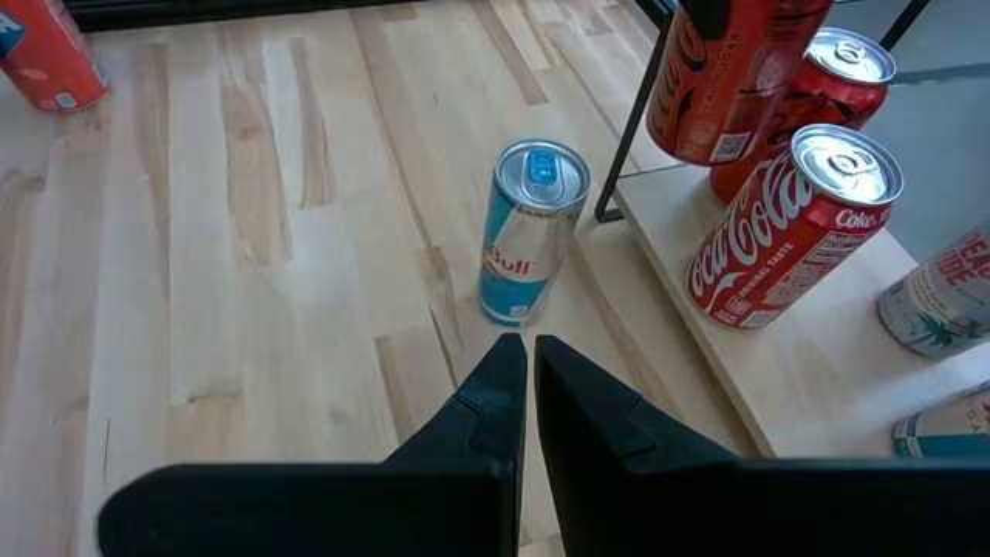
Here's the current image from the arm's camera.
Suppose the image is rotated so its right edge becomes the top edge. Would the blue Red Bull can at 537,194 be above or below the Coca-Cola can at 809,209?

Below

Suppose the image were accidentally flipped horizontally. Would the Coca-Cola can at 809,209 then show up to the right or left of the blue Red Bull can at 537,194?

Left

